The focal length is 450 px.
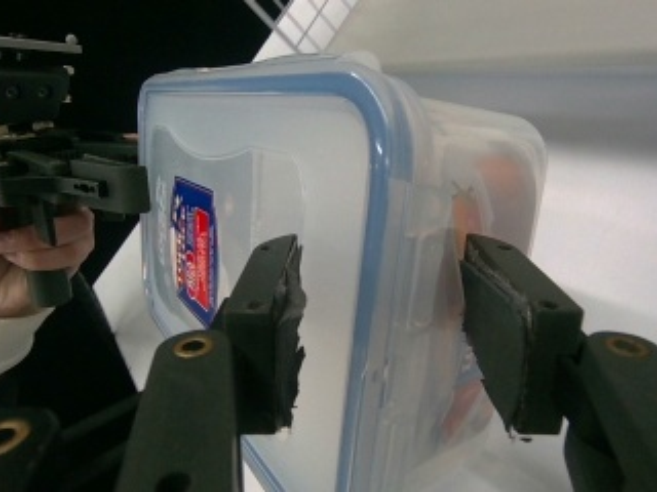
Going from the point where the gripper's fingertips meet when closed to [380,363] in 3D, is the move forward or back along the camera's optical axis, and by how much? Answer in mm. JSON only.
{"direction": "back", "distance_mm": 25}

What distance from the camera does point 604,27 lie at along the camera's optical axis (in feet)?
0.709

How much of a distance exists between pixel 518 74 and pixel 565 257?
0.388ft

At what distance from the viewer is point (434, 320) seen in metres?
0.092

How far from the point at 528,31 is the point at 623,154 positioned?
109mm

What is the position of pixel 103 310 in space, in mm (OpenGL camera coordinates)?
(-233, -67, -471)

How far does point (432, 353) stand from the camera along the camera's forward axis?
0.309 feet

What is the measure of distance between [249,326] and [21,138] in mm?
262

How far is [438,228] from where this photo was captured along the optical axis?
0.285 feet

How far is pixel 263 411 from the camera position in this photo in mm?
74

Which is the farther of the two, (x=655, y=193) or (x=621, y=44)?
(x=621, y=44)

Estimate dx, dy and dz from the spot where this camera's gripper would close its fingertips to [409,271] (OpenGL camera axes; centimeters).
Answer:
(0.3, 0.2, 2.8)

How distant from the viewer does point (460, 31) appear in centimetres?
29.4

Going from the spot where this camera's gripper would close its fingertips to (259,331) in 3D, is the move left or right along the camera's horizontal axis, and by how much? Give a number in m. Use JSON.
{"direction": "left", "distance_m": 0.023}

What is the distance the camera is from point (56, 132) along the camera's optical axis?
28.2 centimetres

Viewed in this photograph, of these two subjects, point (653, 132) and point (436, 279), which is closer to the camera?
point (436, 279)

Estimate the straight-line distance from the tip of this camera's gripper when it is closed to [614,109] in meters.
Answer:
0.160

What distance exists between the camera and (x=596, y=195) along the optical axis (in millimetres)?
185

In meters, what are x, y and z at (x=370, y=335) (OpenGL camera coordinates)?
(0.008, -0.017, -0.084)

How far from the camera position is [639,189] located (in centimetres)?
17.4

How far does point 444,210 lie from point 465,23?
262 mm

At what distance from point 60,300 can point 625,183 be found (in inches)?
12.95

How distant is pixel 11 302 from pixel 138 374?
107 mm

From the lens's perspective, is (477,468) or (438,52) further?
(438,52)

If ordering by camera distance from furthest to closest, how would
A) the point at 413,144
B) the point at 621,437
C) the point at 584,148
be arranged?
1. the point at 584,148
2. the point at 413,144
3. the point at 621,437

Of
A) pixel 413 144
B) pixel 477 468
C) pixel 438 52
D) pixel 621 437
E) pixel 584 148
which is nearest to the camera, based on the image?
pixel 621 437

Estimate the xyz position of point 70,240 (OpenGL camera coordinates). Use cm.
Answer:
(-16.5, 0.3, -29.1)
